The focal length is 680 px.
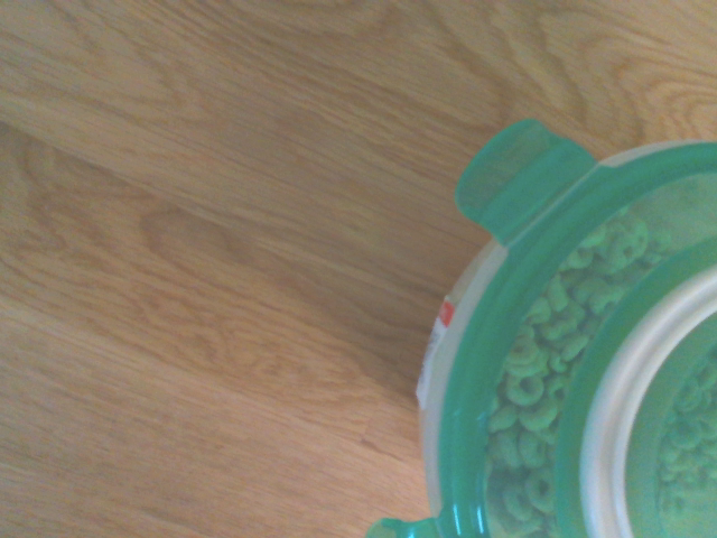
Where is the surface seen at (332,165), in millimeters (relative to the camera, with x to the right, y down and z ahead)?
(-11, -37, 256)

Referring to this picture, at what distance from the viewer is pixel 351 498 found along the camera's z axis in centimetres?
26.7

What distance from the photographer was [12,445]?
233mm

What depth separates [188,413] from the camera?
248 mm

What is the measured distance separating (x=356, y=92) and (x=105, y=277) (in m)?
0.11

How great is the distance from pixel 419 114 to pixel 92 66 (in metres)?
0.12

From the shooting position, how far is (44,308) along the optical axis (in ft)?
0.76

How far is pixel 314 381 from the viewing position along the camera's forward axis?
0.26m

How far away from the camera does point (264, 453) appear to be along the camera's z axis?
257 millimetres

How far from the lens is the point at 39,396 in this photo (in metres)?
0.23

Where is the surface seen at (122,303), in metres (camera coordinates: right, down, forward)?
(-0.083, 0.014, 0.239)

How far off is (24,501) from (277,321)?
0.10 meters

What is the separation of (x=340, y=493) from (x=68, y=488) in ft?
0.32

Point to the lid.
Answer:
[525, 337]

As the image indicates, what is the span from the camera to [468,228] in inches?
10.76
